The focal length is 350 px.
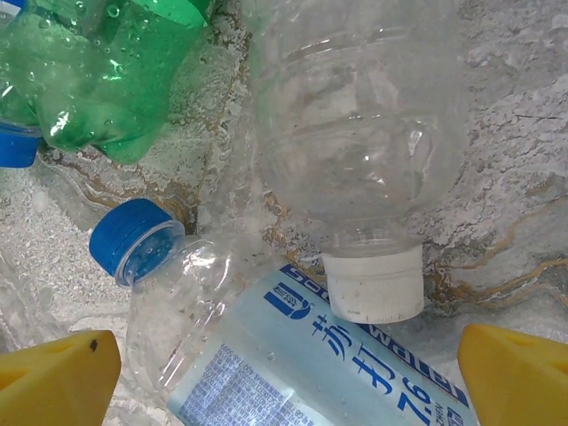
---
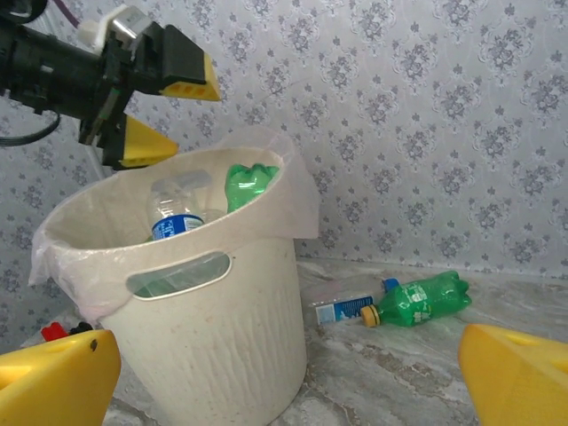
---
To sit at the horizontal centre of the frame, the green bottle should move left.
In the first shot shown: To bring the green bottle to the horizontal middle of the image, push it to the right.
